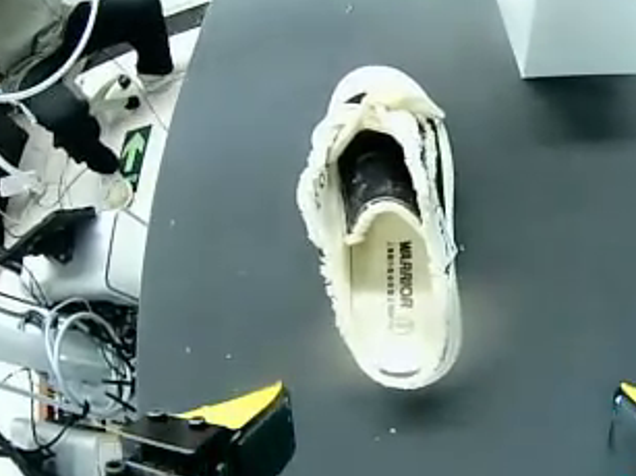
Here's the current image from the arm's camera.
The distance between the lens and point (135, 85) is 1.730 m.
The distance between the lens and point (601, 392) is 0.250 m.
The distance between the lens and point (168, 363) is 0.365 m.
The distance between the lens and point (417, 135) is 0.282 m.
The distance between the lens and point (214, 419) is 0.088 m.
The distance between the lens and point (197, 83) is 0.483 m.
